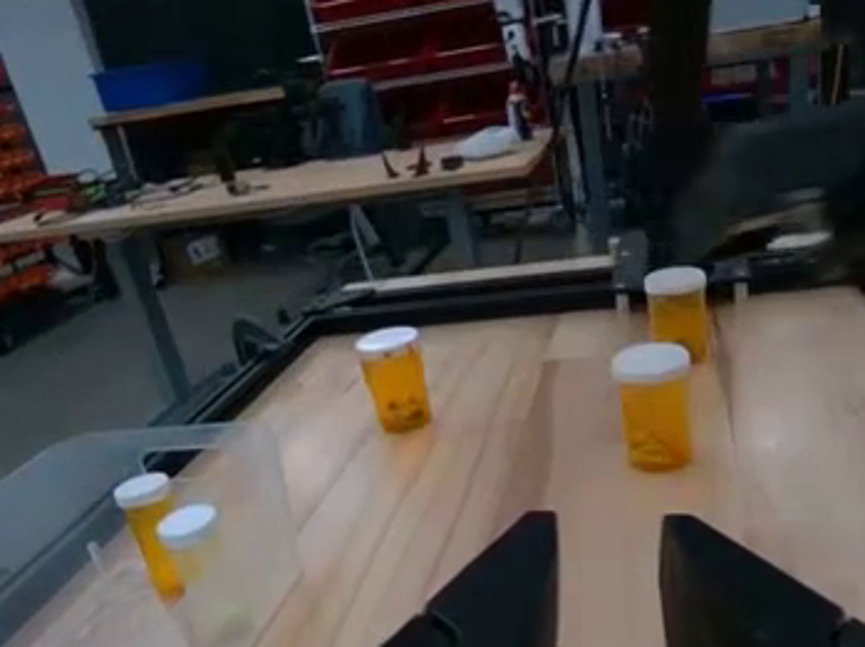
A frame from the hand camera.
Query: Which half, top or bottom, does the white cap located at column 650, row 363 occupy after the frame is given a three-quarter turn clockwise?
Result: top
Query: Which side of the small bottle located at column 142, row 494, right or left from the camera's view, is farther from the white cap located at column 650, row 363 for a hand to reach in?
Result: left
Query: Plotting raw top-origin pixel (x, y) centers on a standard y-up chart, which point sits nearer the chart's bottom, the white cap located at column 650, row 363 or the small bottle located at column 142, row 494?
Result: the white cap
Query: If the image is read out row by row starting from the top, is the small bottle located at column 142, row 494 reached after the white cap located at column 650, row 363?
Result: yes
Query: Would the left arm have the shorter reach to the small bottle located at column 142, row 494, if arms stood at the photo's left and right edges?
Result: yes
